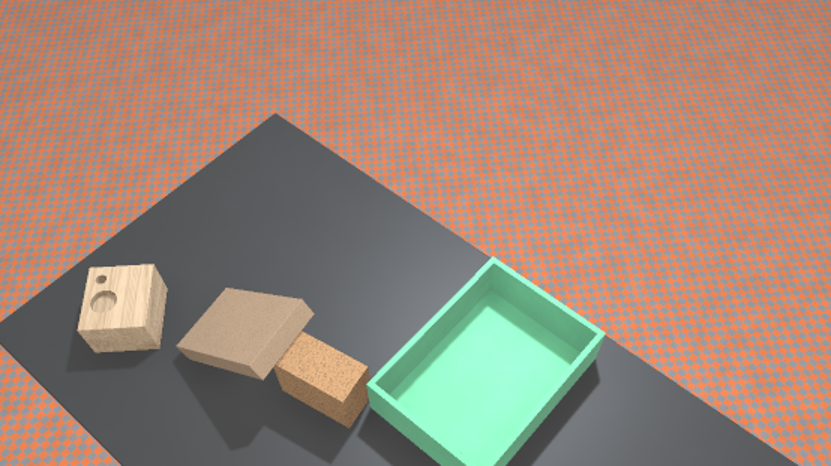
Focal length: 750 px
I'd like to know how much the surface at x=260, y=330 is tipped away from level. about 31°
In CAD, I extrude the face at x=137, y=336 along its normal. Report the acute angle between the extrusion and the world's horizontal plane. about 0°
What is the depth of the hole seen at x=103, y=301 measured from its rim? about 1 centimeter
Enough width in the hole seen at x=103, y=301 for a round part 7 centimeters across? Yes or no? no
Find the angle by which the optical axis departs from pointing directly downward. about 37°
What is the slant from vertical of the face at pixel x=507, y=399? about 90°
